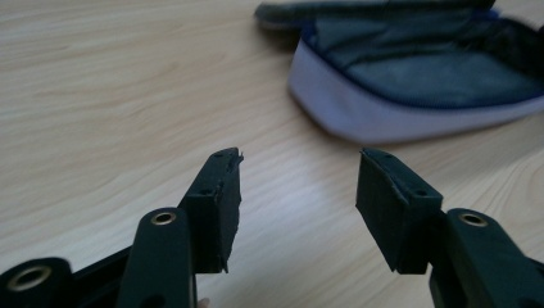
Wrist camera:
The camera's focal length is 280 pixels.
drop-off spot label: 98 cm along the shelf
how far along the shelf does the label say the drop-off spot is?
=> the label says it's 98 cm along the shelf.
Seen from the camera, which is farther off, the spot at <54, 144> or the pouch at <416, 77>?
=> The pouch at <416, 77> is the more distant one.
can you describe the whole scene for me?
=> a black two-fingered gripper is held open over a light wood-grain surface. beyond it sits an open, pale purple-grey pouch with a dark lining, looking a bit blurry. the space between the gripper's fingers is empty.
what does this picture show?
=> it shows the black fingers of an open gripper above a light wooden surface, with an open fabric pouch behind them.
